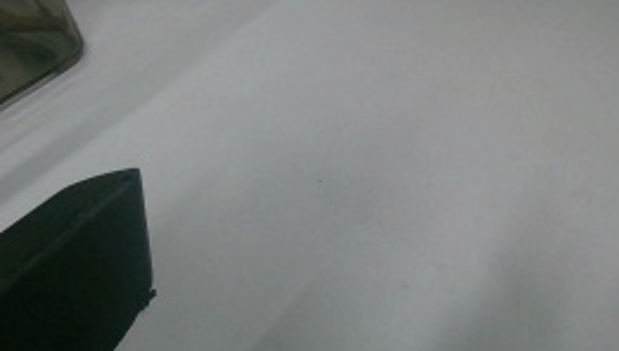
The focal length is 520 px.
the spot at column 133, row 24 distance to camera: 0.19 m.
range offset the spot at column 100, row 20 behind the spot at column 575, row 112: 0.03 m.
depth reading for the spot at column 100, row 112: 0.17 m.
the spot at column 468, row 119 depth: 0.17 m.
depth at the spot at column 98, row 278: 0.08 m.
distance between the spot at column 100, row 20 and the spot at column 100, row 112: 0.05 m.
